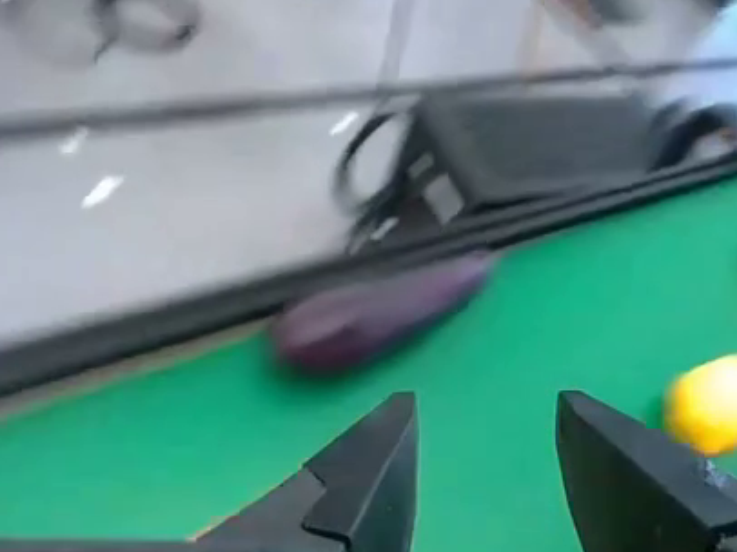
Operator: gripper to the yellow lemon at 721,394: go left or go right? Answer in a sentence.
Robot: Relative to the end effector, the yellow lemon at 721,394 falls on the right.
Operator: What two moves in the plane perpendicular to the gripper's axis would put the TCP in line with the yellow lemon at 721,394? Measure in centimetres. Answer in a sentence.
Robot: The sideways and vertical offset from the gripper's axis to the yellow lemon at 721,394 is 16.0 centimetres right and 10.2 centimetres down.
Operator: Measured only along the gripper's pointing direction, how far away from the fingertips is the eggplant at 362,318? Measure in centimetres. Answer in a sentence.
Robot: The along-axis distance from the fingertips to the eggplant at 362,318 works out to 18.8 centimetres.
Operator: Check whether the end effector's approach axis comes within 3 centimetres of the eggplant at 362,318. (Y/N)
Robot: N
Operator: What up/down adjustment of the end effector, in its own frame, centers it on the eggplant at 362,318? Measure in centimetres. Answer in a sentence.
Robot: The up/down offset of the eggplant at 362,318 from the tool axis, in the gripper's own frame, is 4.4 centimetres down.
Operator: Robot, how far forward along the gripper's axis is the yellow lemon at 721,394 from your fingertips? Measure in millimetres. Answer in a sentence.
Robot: The along-axis distance from the fingertips to the yellow lemon at 721,394 works out to 217 millimetres.
